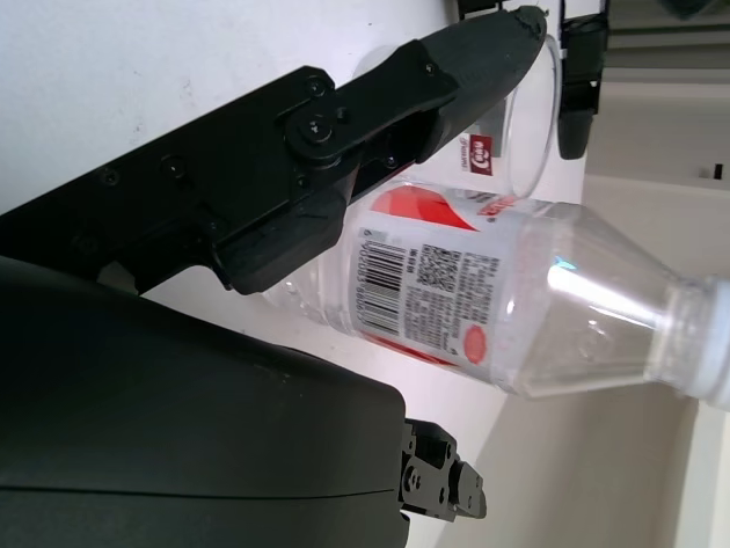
Question: Give a pixel on the bottle, and its distance along the optical axis in mm.
Answer: (516, 307), 117 mm

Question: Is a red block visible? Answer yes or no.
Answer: no

Question: Next, the distance between the spot at pixel (542, 326) and the spot at pixel (495, 377).
Answer: The distance is about 21 mm.

